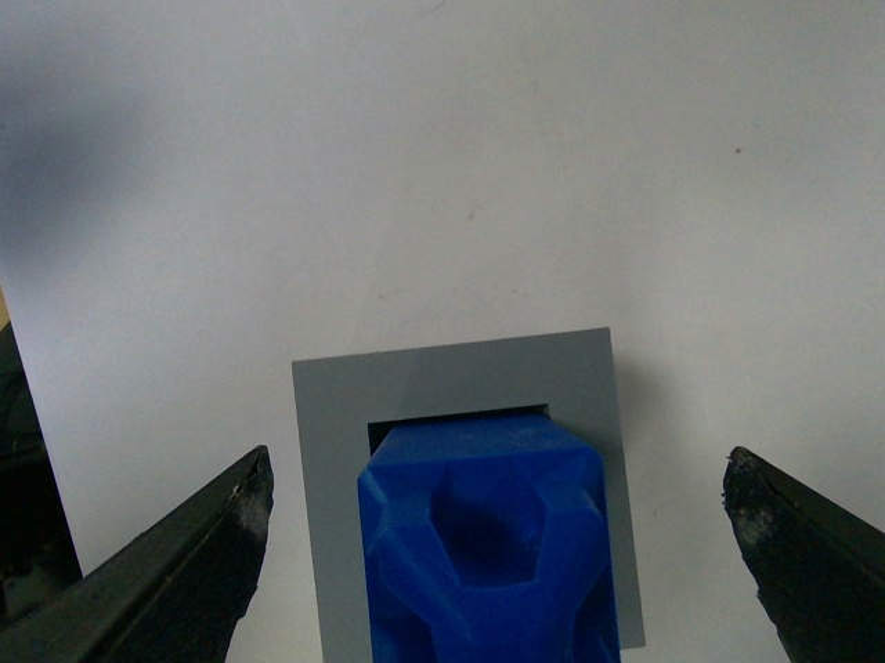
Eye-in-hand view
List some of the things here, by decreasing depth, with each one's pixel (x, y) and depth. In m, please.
gray square block: [338, 399], 0.152 m
blue plastic object: [486, 539], 0.091 m

